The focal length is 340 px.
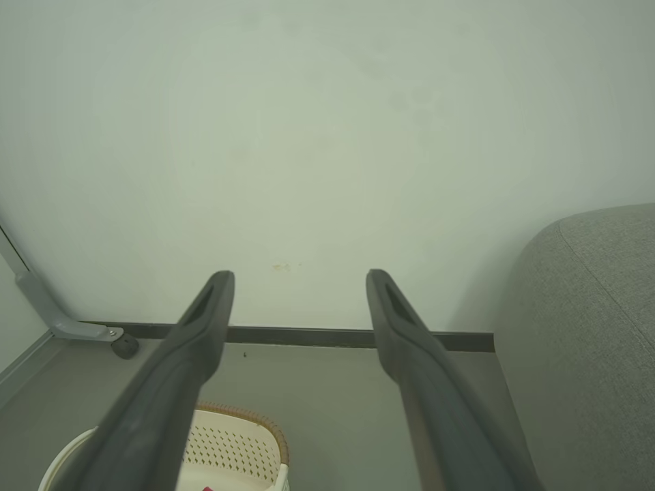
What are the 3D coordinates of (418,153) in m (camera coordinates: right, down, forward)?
(0.127, -0.128, 0.482)

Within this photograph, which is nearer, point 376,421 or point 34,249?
point 376,421

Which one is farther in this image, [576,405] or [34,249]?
[34,249]

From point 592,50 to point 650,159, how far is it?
16.4cm

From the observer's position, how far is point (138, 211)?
2.008 feet

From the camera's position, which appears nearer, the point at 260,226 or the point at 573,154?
the point at 573,154

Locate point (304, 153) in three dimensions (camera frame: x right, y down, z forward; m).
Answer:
(-0.035, -0.137, 0.509)

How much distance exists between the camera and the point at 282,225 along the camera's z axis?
0.577 m

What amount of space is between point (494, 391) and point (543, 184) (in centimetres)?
34.7

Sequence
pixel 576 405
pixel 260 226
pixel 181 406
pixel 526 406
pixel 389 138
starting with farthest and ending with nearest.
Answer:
pixel 260 226 → pixel 389 138 → pixel 526 406 → pixel 576 405 → pixel 181 406

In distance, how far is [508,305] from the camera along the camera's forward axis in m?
0.467

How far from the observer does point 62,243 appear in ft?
2.251

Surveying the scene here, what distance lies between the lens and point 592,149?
0.439m

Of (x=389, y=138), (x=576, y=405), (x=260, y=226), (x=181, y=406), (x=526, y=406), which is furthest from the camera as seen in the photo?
(x=260, y=226)

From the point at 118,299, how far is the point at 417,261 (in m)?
0.675

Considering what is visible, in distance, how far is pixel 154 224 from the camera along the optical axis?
24.44 inches

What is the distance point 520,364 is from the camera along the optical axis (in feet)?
1.352

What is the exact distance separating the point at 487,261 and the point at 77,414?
33.01 inches

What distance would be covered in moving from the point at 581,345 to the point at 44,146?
32.96 inches

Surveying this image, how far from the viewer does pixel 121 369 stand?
2.337 feet

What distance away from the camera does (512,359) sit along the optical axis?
1.442 ft

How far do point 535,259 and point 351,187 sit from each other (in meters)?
0.267

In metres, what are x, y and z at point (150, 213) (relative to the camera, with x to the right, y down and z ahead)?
(-0.332, -0.060, 0.611)
